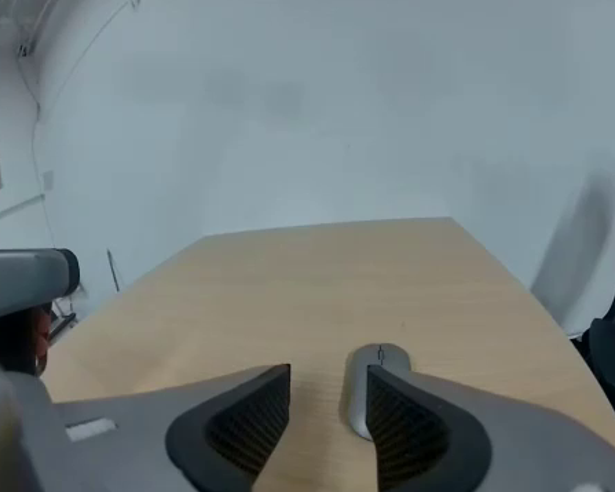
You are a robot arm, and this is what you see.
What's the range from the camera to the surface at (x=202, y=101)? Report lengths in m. 0.684
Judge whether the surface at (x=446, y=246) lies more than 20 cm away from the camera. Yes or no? Yes
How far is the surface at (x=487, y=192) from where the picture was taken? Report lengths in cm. 54.1
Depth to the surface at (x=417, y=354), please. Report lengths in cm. 20.8
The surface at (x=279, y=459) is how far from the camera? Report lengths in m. 0.132
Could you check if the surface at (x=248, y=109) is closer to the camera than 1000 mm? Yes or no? Yes
